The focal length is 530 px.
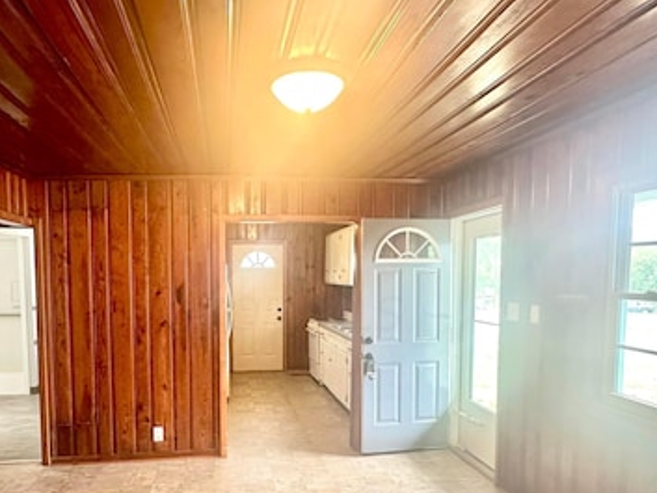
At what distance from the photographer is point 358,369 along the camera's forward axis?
446cm

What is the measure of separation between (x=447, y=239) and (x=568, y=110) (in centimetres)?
188

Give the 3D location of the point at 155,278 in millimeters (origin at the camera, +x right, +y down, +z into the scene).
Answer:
(-1458, 277, 4321)

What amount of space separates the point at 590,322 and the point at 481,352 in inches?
58.6

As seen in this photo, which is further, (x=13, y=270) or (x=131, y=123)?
(x=13, y=270)

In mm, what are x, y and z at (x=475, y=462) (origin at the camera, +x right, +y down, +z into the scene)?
(1185, 1775, 4264)

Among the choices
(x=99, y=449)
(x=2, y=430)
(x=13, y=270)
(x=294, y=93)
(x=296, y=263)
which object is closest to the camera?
(x=294, y=93)

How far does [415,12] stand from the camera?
190cm

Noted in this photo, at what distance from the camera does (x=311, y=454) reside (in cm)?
442

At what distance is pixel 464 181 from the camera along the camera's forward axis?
449 cm

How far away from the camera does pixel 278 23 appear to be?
1915 mm

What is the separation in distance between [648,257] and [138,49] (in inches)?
99.9

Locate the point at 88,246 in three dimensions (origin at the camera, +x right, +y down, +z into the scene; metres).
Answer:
(-1.98, 0.01, 4.22)

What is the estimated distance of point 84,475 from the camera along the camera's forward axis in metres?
3.81

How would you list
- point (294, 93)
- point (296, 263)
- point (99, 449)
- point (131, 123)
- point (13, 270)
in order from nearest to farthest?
point (294, 93) < point (131, 123) < point (99, 449) < point (13, 270) < point (296, 263)

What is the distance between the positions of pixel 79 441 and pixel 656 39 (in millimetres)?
4475

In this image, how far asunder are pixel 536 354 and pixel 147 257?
3.02 metres

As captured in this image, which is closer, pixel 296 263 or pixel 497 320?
pixel 497 320

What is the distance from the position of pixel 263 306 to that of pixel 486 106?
6.02 meters

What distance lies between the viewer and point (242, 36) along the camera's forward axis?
1993mm

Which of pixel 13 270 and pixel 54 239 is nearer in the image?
pixel 54 239

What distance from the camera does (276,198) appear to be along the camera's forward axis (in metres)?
4.56

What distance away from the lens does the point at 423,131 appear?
3.28 m
